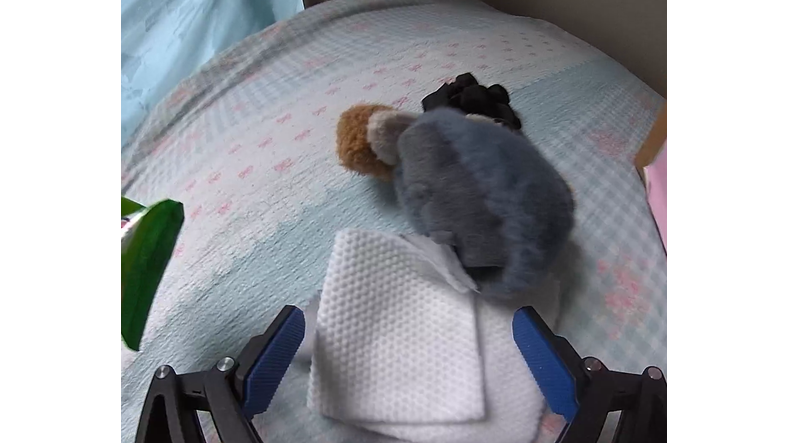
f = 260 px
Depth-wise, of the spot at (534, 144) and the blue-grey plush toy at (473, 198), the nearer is the blue-grey plush toy at (473, 198).
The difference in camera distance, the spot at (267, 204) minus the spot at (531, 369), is 10 centimeters.
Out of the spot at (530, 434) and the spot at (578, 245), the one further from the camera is the spot at (578, 245).
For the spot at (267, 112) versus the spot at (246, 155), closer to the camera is the spot at (246, 155).
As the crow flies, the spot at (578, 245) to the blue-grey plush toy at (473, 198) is 11 centimeters.
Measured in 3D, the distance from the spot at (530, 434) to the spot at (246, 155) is 30 centimeters.
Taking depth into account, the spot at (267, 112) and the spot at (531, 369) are 32 centimeters apart.
